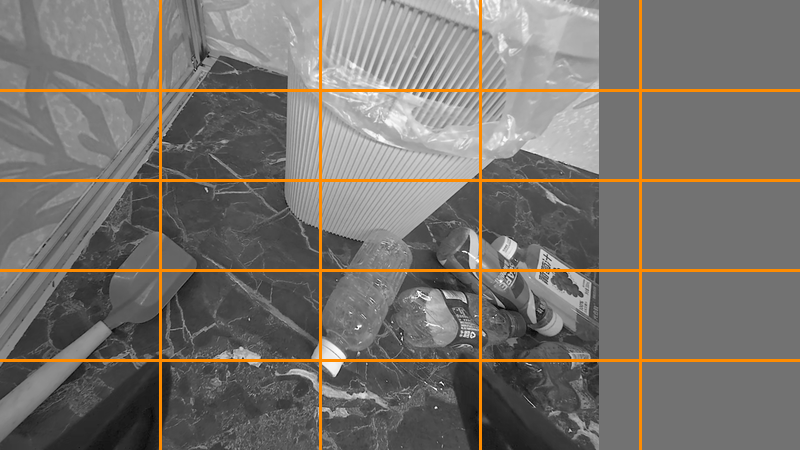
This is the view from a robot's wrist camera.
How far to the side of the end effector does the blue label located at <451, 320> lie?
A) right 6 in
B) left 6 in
A) right 6 in
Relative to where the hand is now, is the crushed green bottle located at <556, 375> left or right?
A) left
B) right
B) right
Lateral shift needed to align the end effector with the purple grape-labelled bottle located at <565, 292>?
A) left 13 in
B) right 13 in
B) right 13 in
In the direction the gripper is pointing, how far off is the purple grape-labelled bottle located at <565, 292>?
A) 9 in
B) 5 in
A) 9 in
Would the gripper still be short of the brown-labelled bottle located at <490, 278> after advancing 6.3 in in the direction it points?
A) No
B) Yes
B) Yes
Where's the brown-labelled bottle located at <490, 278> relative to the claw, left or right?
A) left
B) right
B) right
